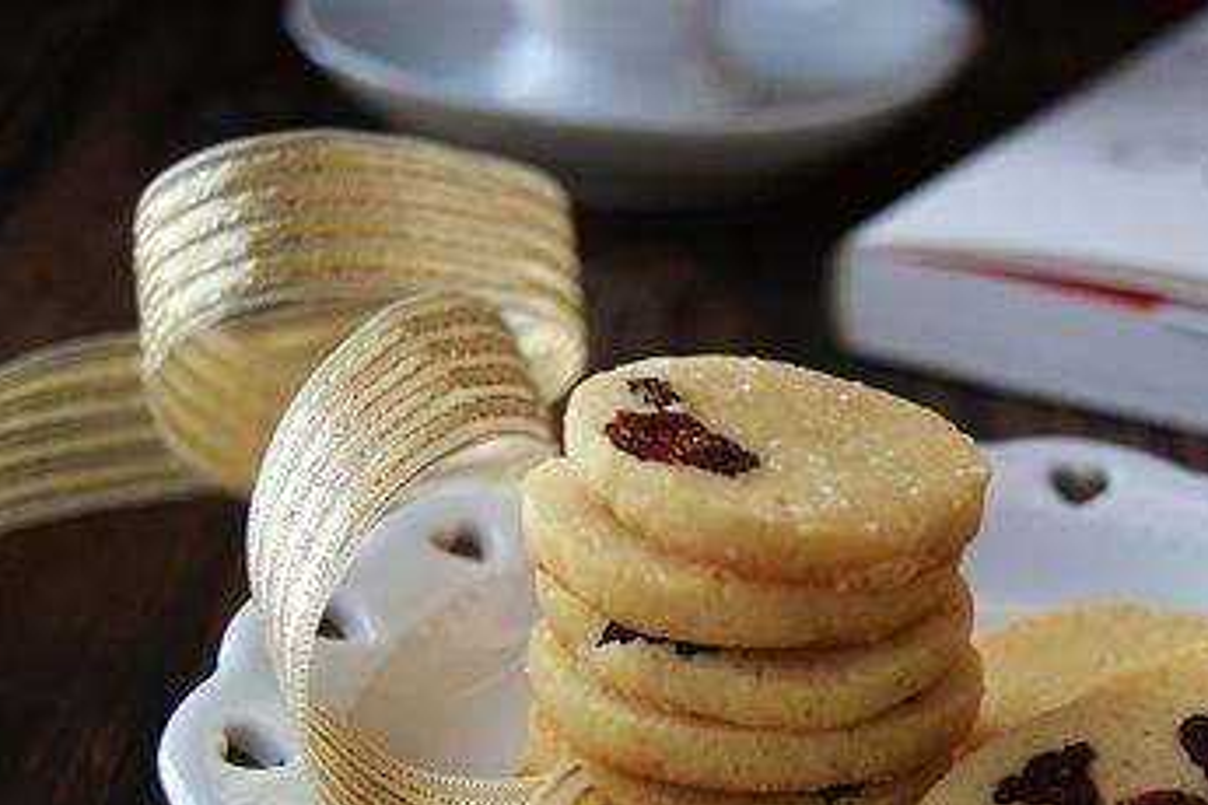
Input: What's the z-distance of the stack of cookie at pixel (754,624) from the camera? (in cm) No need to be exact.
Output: It's about 42 cm away.
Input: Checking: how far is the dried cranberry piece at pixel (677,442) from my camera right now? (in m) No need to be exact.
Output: The depth is 0.42 m.
